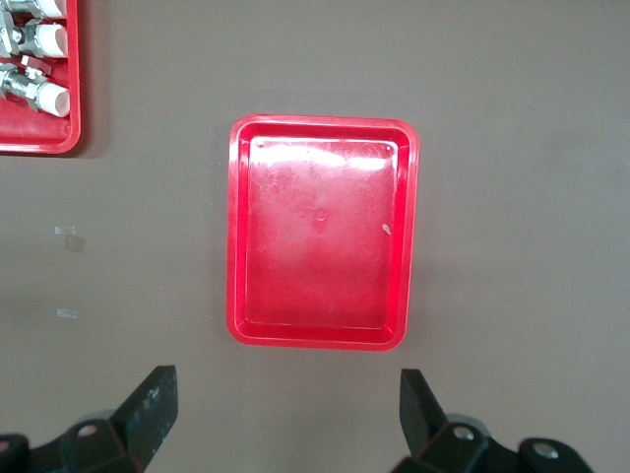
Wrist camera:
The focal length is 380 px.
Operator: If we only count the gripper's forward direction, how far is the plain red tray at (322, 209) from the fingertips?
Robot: Around 41.6 centimeters.
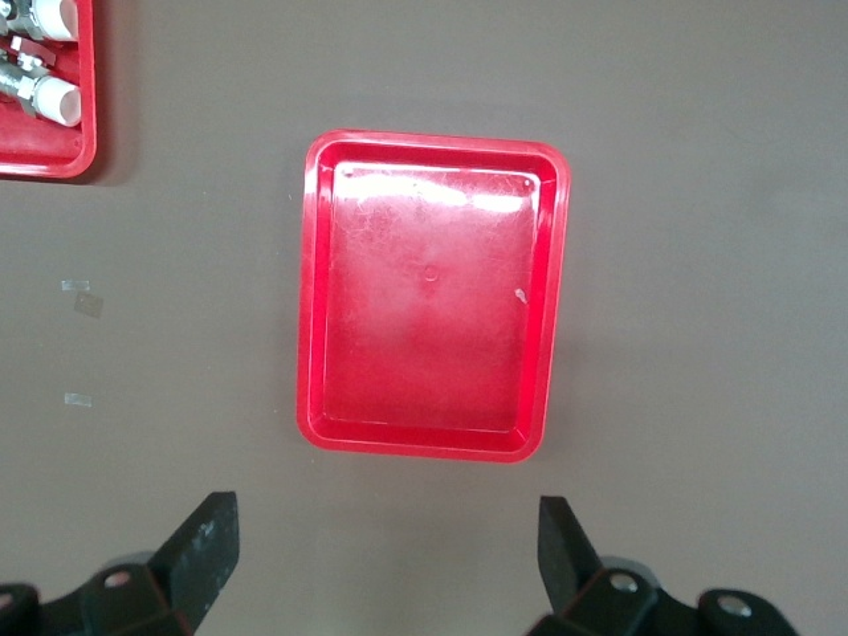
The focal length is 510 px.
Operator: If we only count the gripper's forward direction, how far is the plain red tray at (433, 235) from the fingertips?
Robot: Around 39.9 centimeters.
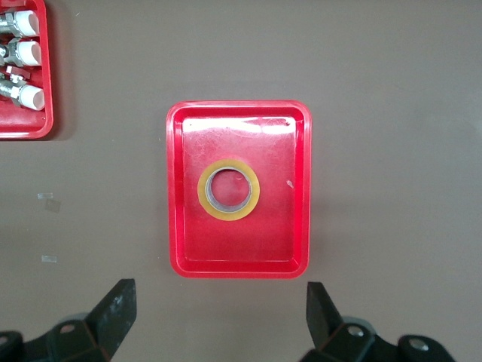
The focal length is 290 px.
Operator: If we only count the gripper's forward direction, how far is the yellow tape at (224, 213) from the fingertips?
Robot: Around 36.2 centimeters.
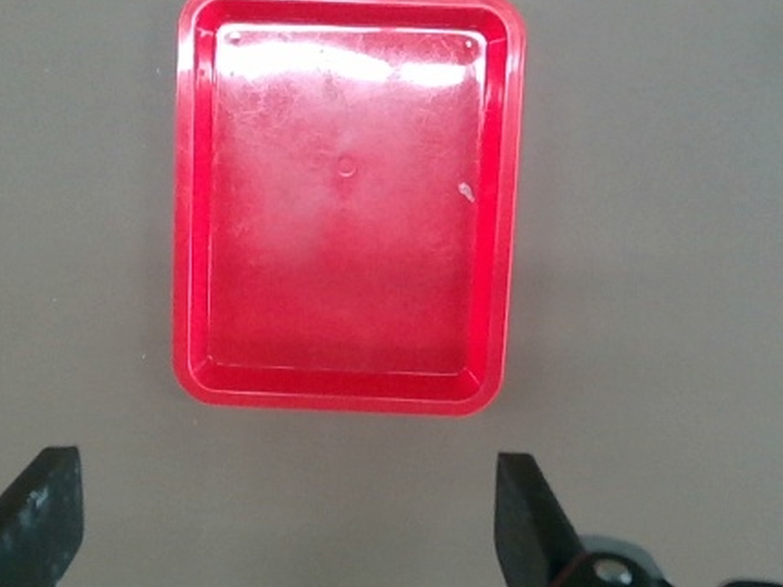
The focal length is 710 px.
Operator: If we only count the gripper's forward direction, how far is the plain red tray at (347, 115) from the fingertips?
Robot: Around 42.3 centimeters.
